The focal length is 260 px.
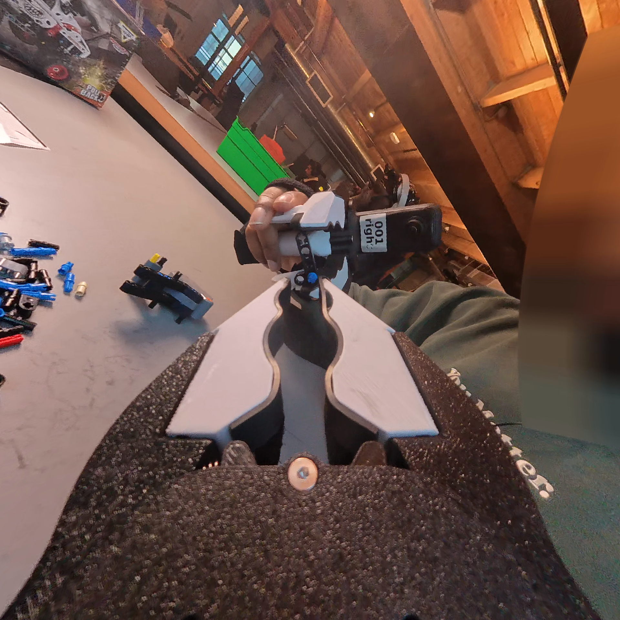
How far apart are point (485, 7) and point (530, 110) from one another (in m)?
1.15

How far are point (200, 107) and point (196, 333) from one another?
1.39 m

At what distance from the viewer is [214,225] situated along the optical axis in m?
0.52

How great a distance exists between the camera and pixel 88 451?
0.14 meters

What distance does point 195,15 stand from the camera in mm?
3591

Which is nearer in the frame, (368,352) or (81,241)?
(368,352)

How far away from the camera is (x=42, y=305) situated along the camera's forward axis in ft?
0.56

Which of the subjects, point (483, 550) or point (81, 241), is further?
point (81, 241)

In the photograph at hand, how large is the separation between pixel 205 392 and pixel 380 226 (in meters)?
0.25

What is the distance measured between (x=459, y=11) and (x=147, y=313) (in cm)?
457.6

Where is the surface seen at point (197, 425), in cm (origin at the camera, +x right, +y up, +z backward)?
(-2.8, -2.9, -6.5)

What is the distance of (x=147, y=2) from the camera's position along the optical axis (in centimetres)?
237.6

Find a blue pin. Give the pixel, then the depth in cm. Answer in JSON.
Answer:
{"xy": [311, 277], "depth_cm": 15.6}

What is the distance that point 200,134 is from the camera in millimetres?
704

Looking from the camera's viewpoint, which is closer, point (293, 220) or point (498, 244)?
point (293, 220)

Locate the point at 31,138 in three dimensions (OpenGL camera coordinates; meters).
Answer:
(-0.288, 0.178, -0.269)

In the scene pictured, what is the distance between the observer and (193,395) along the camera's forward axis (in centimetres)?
7.3

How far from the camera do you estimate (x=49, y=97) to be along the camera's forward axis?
1.163ft
